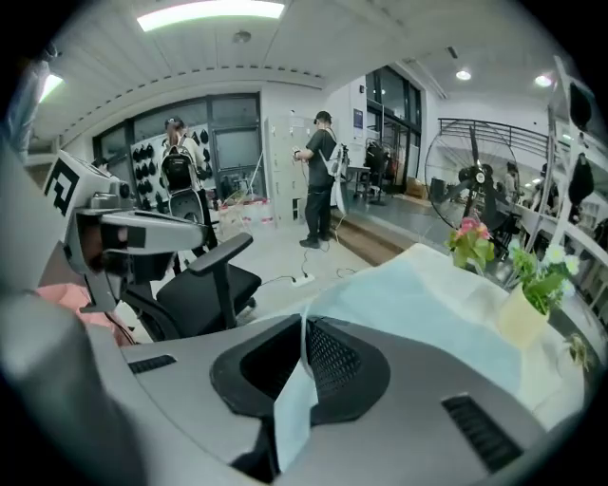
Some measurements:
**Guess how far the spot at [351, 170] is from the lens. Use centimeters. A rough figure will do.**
270 centimeters

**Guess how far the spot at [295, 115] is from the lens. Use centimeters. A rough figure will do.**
178 centimeters

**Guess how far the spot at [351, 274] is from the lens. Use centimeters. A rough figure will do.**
140 centimeters

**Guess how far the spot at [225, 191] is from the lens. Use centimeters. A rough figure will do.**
245 centimeters

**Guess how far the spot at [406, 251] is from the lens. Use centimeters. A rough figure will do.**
36 centimeters

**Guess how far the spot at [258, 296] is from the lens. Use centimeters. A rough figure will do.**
117 centimeters

